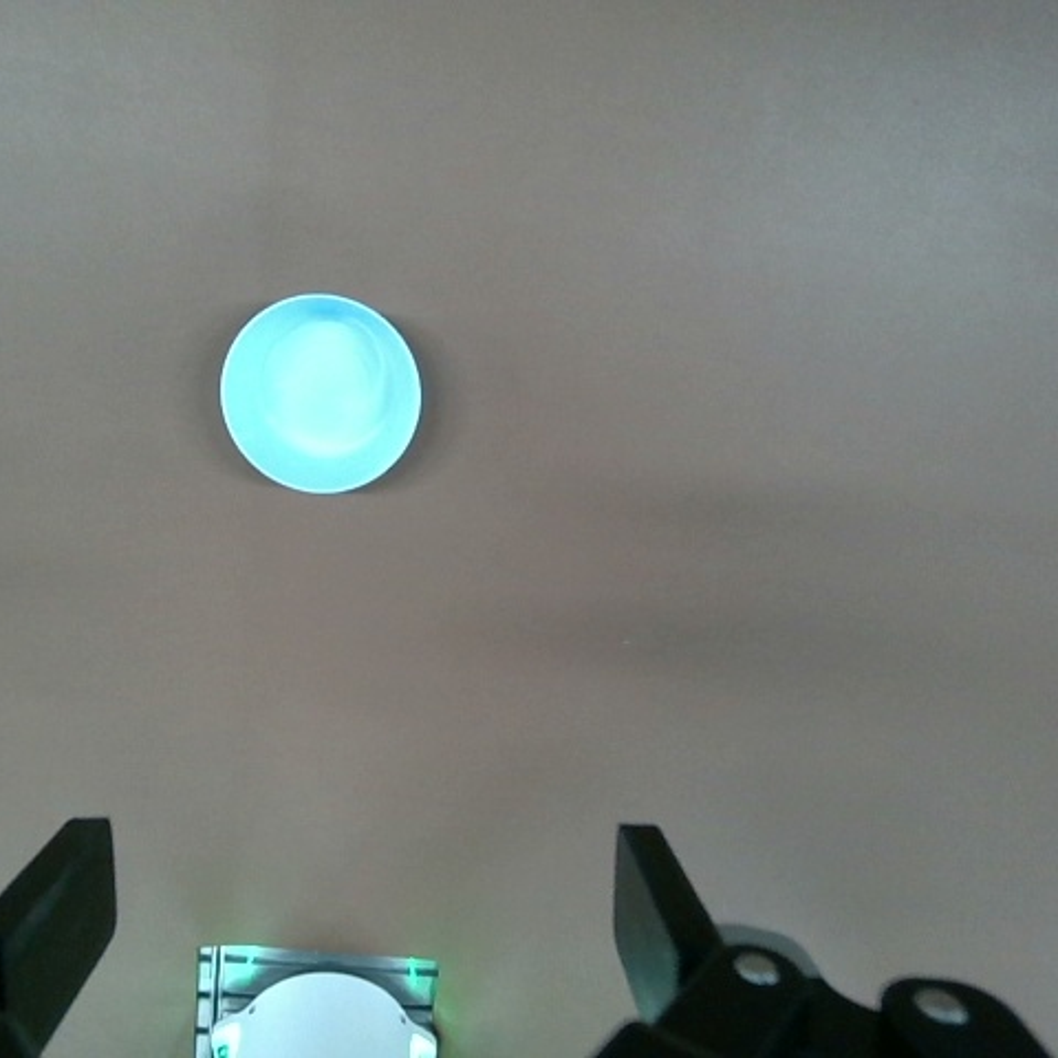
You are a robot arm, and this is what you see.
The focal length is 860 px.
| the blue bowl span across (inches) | 4.9 |
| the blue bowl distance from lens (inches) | 21.8 |
